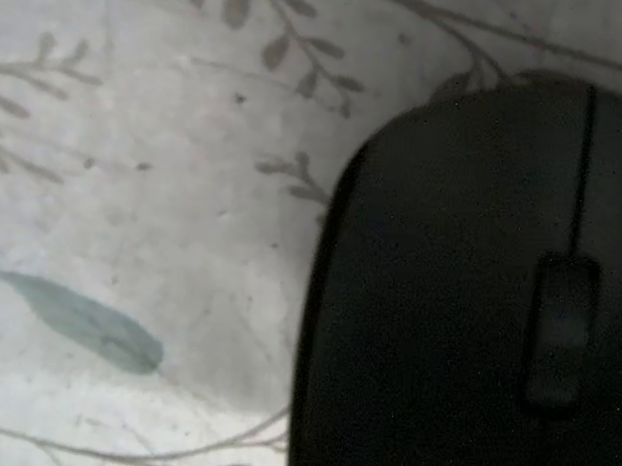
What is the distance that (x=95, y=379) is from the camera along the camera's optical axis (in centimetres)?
12.2

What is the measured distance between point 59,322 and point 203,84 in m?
0.047

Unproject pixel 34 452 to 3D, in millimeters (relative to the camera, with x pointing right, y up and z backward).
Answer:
(-44, -34, -135)

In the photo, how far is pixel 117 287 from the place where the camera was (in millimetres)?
110

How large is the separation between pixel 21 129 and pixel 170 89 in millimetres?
21

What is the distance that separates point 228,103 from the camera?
0.088 meters

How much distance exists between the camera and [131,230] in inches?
4.06

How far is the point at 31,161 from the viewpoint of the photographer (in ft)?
0.328

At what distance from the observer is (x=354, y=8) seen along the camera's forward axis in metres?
0.077

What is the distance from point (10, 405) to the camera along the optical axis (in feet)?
0.424

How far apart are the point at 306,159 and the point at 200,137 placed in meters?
0.014

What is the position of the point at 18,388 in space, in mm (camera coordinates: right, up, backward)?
(-44, -22, -126)

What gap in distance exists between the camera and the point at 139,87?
0.294ft

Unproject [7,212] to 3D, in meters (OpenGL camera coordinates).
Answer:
(-0.039, 0.004, -0.106)

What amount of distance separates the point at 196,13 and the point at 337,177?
0.026 metres

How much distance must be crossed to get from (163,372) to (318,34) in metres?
0.062

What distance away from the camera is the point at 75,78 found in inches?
3.58
